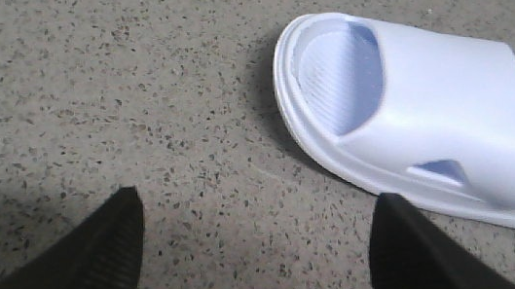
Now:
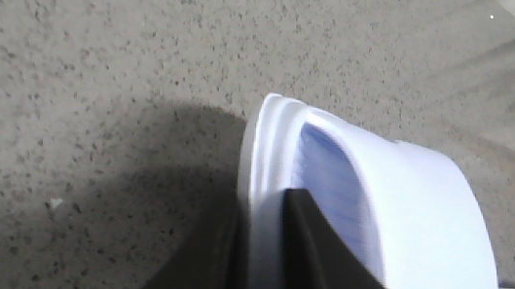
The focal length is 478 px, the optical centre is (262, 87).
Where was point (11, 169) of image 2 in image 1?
[199, 49]
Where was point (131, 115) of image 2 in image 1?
[276, 31]
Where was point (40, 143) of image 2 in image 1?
[216, 37]
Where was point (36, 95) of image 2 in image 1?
[214, 10]
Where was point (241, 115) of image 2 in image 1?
hidden
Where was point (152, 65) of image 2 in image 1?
[291, 3]
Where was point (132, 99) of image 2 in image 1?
[277, 22]
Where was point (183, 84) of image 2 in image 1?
hidden
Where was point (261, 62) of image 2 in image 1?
[384, 11]
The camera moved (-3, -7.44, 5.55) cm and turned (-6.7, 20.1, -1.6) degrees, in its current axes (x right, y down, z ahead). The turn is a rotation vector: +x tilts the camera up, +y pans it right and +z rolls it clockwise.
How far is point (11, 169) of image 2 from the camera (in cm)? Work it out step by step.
Same point in image 1: (199, 49)
Lens distortion: small
Without the rotation = (199, 49) rotated by (6.7, -20.1, 1.6) degrees = (11, -21)
Parallax in y = -21 - 169 = -190 px
Pixels from centre = -21 - 87 = -108 px
Depth = (focal length × move down - pixels from centre × move ahead) / parallax = (478 × (-7.44) - (-108) × 5.55) / (-190) = (-3556.32 - (-599.4)) / (-190) = -2956.92 / (-190) = 15.6 cm
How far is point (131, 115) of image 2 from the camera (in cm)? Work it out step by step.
Same point in image 1: (276, 31)
Lens distortion: small
Without the rotation = (276, 31) rotated by (6.7, -20.1, 1.6) degrees = (104, -34)
Parallax in y = -34 - 115 = -149 px
Pixels from centre = -34 - 87 = -121 px
Depth = (focal length × move down - pixels from centre × move ahead) / parallax = (478 × (-7.44) - (-121) × 5.55) / (-149) = (-3556.32 - (-671.55)) / (-149) = -2884.77 / (-149) = 19.4 cm
